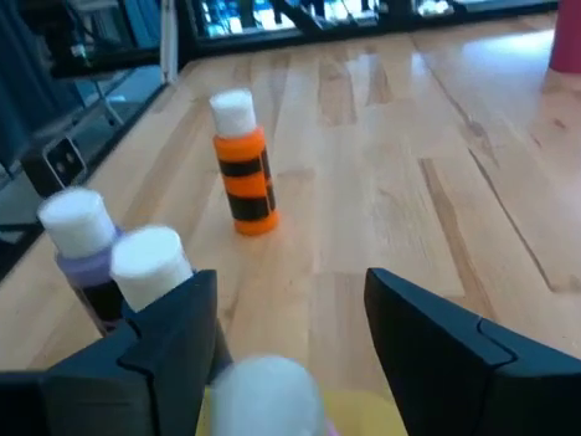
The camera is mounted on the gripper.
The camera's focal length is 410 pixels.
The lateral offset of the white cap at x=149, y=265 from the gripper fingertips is 5 centimetres to the left.
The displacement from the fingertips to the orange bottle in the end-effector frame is 2 centimetres to the left, 1 centimetre up and 16 centimetres forward.
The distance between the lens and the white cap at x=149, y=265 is 14 centimetres.
